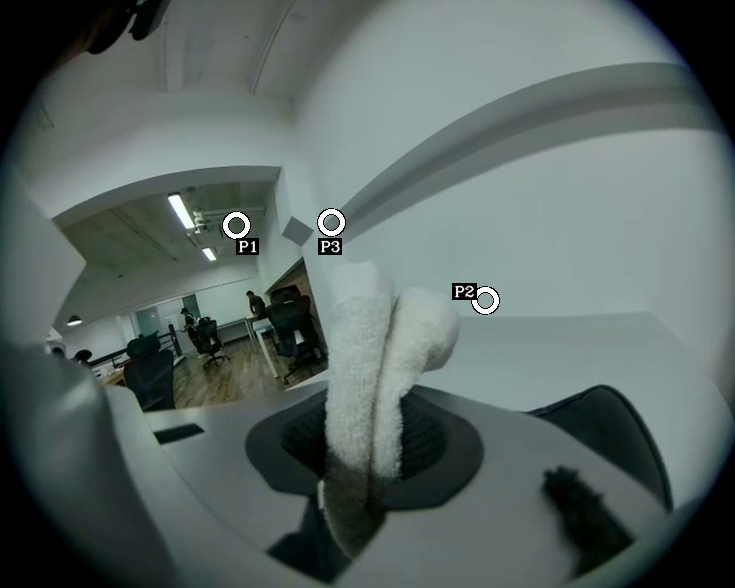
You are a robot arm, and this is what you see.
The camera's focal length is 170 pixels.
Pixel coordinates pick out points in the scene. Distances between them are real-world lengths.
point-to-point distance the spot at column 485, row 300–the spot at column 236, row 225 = 4.749 meters
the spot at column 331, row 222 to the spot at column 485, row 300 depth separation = 0.507 meters
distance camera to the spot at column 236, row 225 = 3.279 meters
